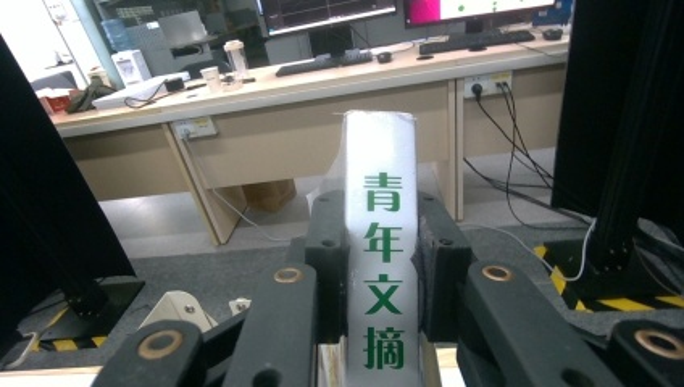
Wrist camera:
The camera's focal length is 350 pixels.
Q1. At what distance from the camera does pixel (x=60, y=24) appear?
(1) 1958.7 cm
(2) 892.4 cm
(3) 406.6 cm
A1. 3

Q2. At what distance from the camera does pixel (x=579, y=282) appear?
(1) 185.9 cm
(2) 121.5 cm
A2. 2

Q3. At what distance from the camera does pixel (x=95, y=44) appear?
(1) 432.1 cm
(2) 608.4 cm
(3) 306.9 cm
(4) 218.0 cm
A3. 1

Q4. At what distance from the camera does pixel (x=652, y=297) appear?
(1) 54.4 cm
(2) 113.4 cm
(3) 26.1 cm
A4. 2

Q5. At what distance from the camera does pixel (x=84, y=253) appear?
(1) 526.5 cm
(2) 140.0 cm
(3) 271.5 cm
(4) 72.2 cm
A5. 2

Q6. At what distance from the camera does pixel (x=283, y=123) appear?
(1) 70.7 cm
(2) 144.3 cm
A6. 2

